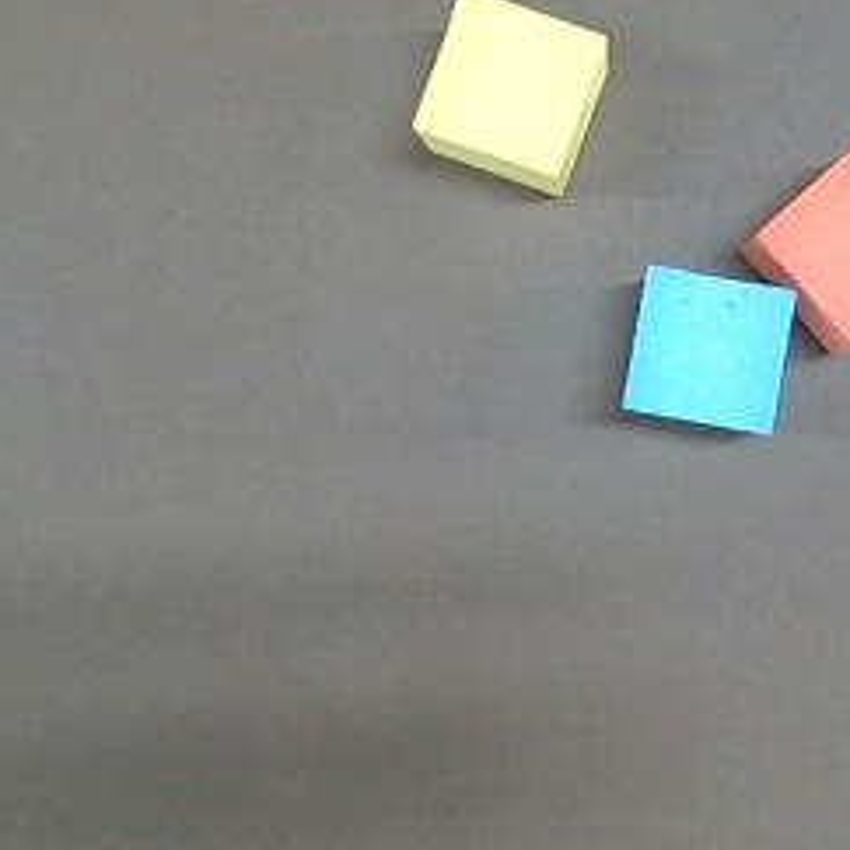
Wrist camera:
Ignoring left and right, is the light blue block at (708, 362) up or down from the yellow cube at (515, 85) in the picture?
down
For a robot that picked up the yellow cube at (515, 85), which way would it carry it to reach the light blue block at (708, 362), left or right in the frame?
right
is the yellow cube at (515, 85) more than 3 centimetres across
(yes/no)
Yes
Is the width of the light blue block at (708, 362) small enough for fingers that open to 3 centimetres? (yes/no)
No
